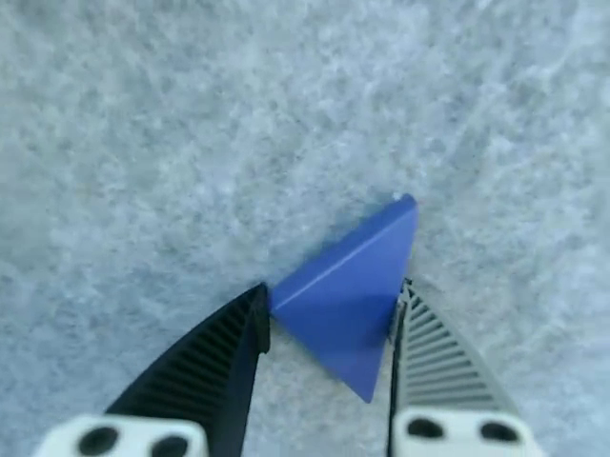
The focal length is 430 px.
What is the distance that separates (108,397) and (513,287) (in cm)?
12.4

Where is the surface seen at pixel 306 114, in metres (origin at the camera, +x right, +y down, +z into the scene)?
(0.000, -0.025, 0.093)

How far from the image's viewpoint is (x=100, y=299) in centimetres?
11.1

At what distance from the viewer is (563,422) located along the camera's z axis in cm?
16.2

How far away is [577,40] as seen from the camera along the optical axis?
3.58 inches

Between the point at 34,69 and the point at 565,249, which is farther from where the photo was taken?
the point at 565,249

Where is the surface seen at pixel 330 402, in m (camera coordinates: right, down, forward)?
(0.008, 0.057, 0.142)

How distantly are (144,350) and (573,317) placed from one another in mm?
129

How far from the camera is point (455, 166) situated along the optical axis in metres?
0.103

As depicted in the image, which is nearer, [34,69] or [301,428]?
[34,69]

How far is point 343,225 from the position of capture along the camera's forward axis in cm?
10.8

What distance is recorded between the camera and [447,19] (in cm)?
8.6

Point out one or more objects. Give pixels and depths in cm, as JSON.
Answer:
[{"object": "grey carpet", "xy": [192, 114], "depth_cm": 9.0}, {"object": "blue triangle", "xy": [348, 296], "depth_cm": 10.7}]

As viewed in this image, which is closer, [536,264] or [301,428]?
[536,264]

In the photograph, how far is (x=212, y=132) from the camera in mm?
92

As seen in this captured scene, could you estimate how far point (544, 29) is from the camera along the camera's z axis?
8.9 cm

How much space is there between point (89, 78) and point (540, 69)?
94 mm
